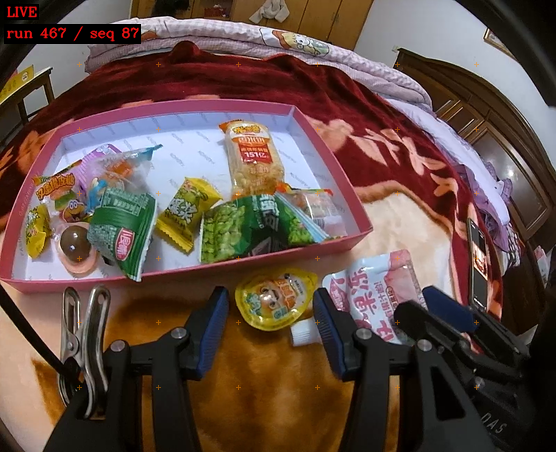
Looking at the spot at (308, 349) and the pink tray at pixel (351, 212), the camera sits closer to the spot at (308, 349).
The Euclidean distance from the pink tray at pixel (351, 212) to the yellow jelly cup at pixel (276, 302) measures 94 mm.
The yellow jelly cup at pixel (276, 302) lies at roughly 113 mm from the camera.
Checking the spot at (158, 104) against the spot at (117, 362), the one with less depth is the spot at (117, 362).
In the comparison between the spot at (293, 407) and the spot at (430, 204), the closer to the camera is the spot at (293, 407).
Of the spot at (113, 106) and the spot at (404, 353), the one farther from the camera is the spot at (113, 106).
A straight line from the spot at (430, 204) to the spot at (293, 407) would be 325 mm long.
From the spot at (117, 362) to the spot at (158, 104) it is 218 mm.
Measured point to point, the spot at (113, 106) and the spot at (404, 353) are 391 mm apart.
